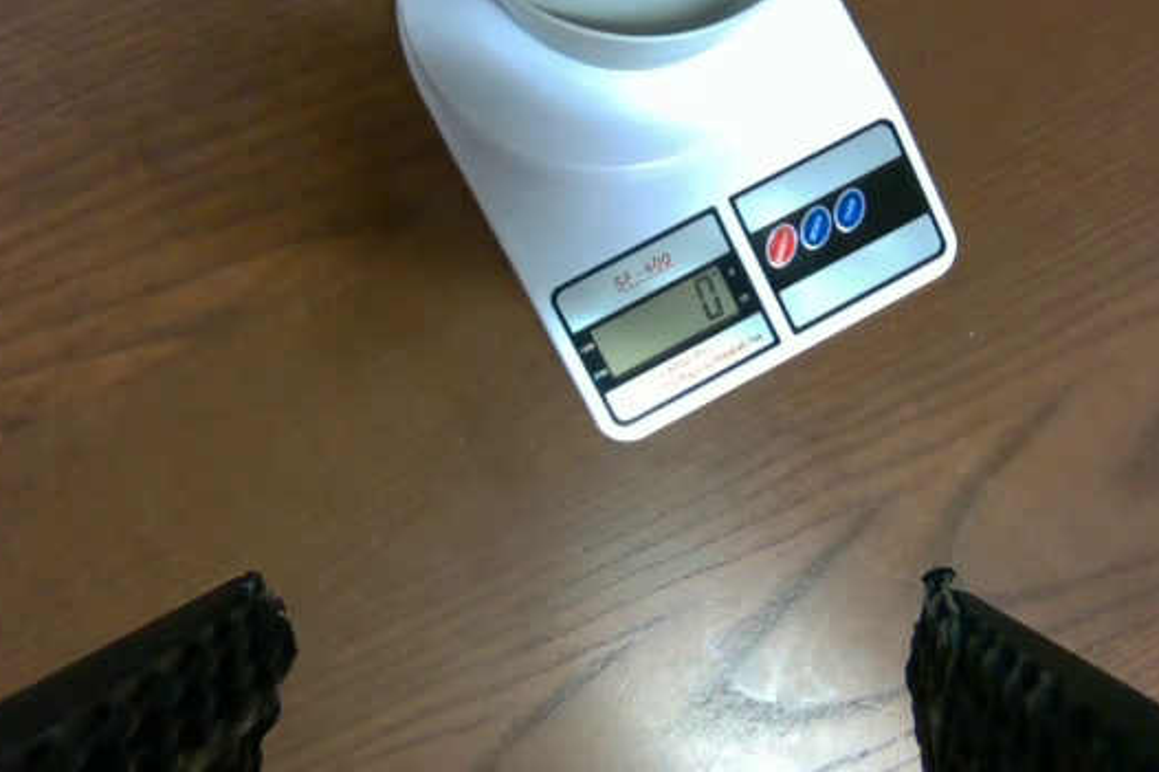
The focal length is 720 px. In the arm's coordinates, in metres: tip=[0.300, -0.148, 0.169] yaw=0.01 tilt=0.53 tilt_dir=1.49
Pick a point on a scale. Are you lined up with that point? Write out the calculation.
Scale: pixel (704, 192)
Going straight down, the gripper lands at: (580, 498)
Error right in the picture ≈ 0.042 m
Error up in the picture ≈ 0.111 m
Picture right, in the arm's axes = (cos(yaw), sin(yaw)) = (cos(0.01), sin(0.01)) = (1.000, 0.010)
Picture up, in the arm's axes = (-sin(yaw), cos(yaw)) = (-0.010, 1.000)
Move = error right × picture right + error up × picture up = 0.042 × (1.000, 0.010) + 0.111 × (-0.010, 1.000) = (0.041, 0.111) m
Goal = tip + move = (0.300, -0.148) + (0.041, 0.111) = (0.341, -0.037) m
Length of the move = √(0.041² + 0.111²) = 0.118 m
Lined up (within 0.02 m)? 0.118 ≥ 0.02, so no
